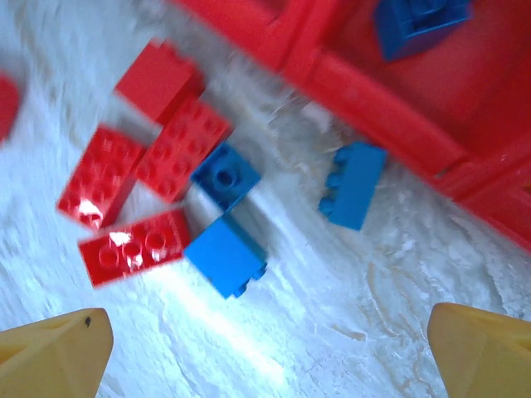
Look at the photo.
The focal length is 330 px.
From the wrist cam's viewpoint, getting the tool on the small blue plastic brick at (360, 162) means going up.
To reach the small blue plastic brick at (360, 162), the hand has to go right.
To center the blue lego at (410, 25) on the tool axis, the gripper moves 3 inches to the right and 3 inches up.
